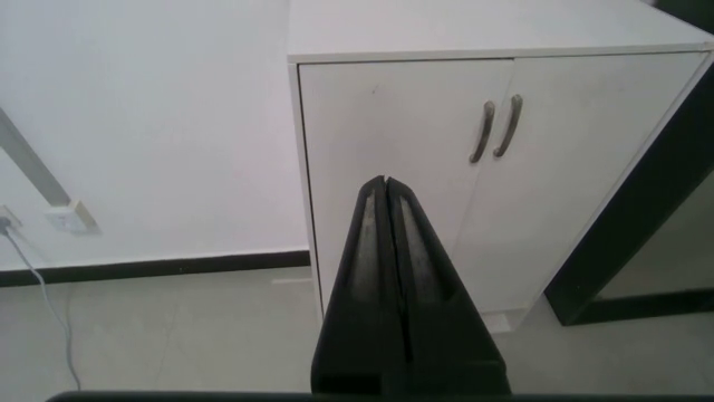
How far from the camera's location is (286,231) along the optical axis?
99.8 centimetres

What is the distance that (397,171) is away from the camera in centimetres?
50.1

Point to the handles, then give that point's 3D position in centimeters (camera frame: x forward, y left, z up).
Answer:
(488, 126), at (45.2, -16.2, 9.8)

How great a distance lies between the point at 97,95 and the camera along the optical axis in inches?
26.50

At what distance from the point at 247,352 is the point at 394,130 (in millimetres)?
743

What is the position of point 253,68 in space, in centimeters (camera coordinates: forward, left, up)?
(66.8, 18.6, 25.0)

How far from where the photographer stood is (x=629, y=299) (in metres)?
0.981

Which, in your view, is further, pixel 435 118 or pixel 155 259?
pixel 155 259

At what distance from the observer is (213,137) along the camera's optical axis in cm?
76.1

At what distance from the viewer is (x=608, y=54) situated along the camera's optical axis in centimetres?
42.2

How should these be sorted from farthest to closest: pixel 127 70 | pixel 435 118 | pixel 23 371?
pixel 23 371
pixel 127 70
pixel 435 118

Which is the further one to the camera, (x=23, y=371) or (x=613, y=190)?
(x=23, y=371)

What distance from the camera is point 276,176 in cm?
85.4

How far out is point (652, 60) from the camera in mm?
436

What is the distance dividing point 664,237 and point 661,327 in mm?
454

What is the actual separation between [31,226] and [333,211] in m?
0.826

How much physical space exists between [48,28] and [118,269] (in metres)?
0.652

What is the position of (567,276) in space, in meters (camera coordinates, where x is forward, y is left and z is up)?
(0.964, -0.554, -0.184)
